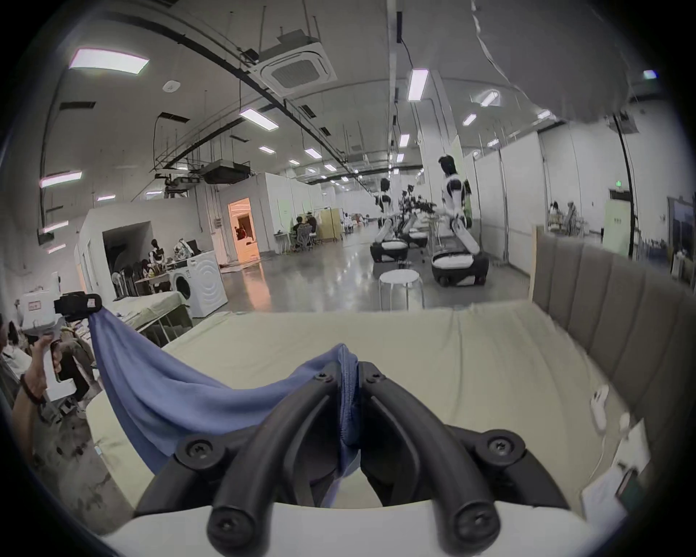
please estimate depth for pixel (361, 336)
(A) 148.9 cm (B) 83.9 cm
B
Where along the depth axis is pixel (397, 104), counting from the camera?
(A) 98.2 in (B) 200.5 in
B
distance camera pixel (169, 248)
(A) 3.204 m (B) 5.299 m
B
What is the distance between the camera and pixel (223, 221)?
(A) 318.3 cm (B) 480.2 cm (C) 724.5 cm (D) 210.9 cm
C
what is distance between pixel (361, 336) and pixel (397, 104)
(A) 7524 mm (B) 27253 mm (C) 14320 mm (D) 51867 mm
A
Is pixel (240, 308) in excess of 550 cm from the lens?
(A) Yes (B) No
B
